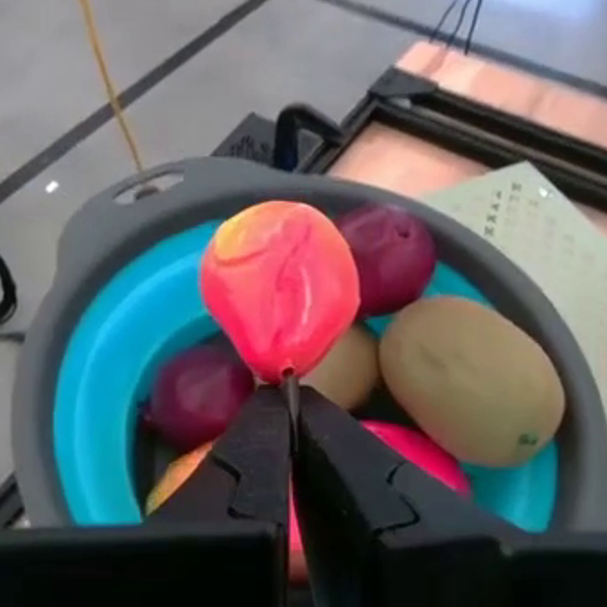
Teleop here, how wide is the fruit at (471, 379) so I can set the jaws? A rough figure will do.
7 centimetres.

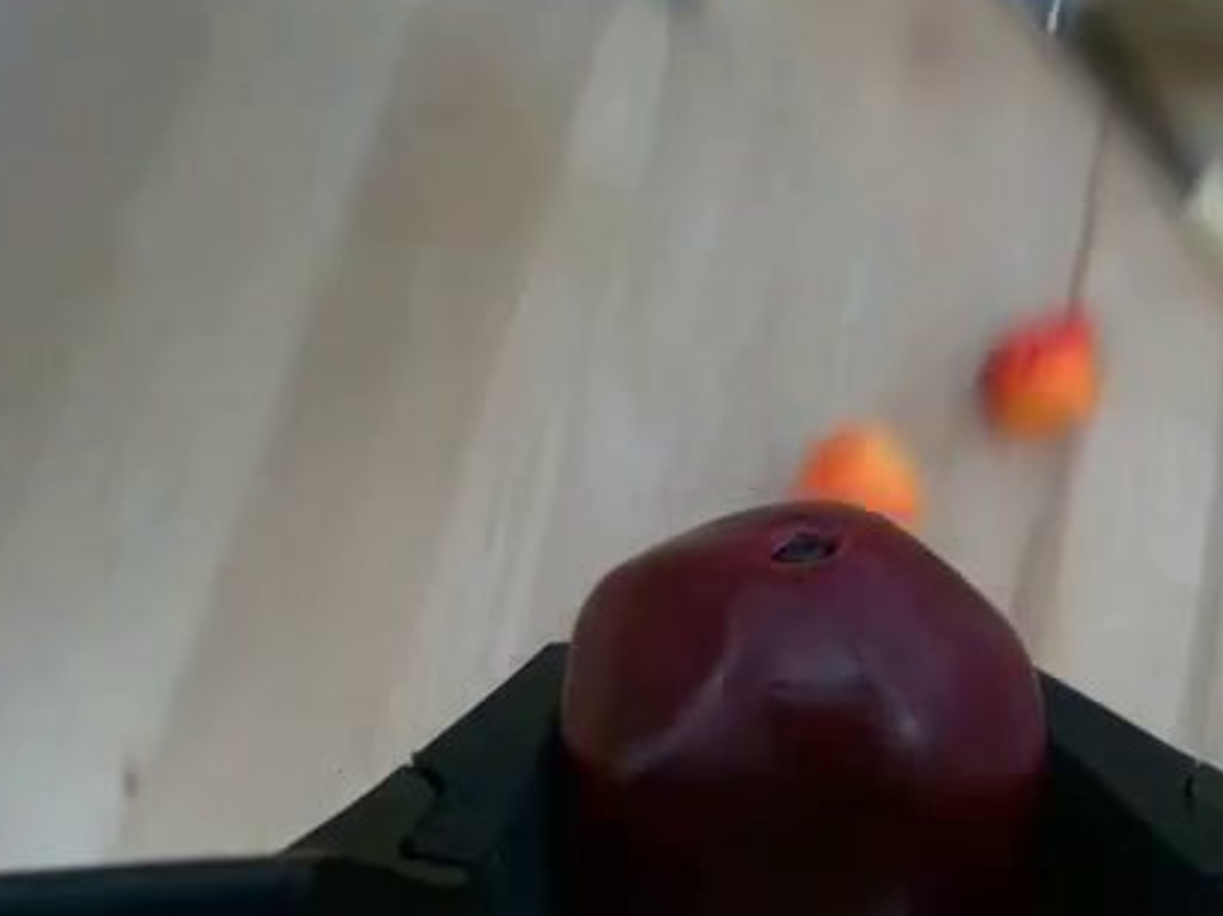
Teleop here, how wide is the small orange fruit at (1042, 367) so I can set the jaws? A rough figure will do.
3 centimetres.

